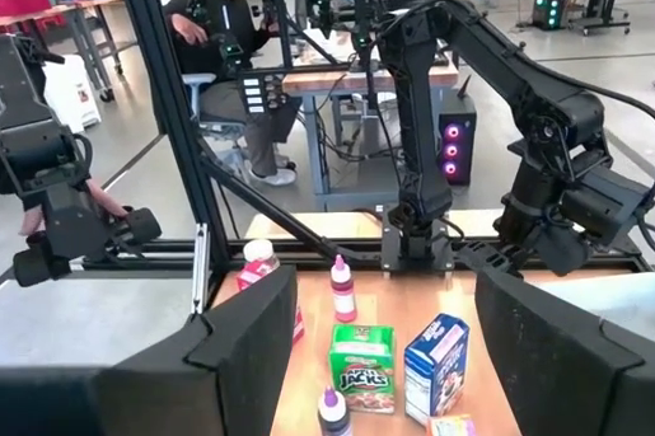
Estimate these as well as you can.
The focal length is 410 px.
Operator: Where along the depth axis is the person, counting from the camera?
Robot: 1857 mm
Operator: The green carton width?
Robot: 72 mm
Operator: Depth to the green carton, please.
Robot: 468 mm
